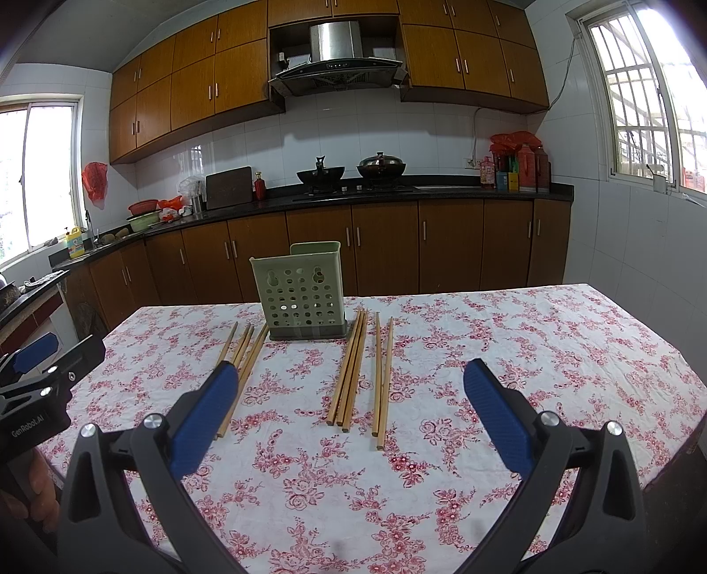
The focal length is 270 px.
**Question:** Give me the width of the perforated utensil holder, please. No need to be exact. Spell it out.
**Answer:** Thirteen centimetres

